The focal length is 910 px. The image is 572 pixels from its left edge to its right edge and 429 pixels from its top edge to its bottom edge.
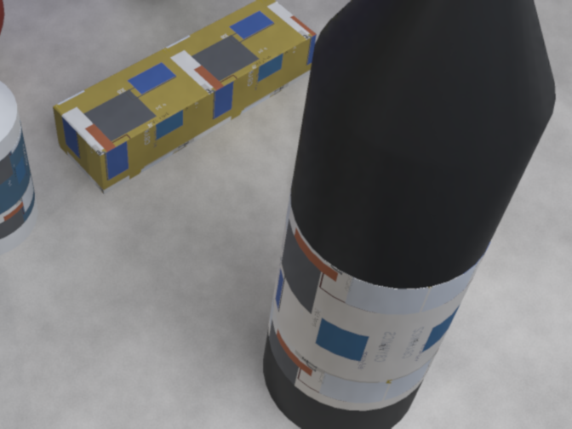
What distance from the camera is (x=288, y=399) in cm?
47.8

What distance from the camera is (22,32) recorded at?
65.1cm

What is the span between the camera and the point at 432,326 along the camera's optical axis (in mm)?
402

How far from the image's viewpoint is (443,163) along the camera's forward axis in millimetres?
303

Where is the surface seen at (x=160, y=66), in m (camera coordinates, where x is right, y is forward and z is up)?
(-0.082, 0.588, 0.096)

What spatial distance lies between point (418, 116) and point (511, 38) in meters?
0.037

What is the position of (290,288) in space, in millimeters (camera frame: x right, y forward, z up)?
(2, 412, -34)

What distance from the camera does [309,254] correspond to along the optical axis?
0.378 metres

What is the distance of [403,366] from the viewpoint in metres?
0.425

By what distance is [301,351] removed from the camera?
1.423 feet

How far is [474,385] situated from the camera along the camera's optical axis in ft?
1.697

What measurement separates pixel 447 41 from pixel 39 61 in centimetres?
41.9

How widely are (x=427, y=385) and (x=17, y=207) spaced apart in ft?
0.837

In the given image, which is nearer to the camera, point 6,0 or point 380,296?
point 380,296

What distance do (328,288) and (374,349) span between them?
0.044 meters

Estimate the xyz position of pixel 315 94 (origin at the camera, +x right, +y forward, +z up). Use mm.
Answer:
(10, 323, 42)

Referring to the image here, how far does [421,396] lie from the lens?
0.510 m

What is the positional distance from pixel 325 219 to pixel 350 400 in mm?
132

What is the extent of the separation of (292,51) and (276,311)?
0.758 feet
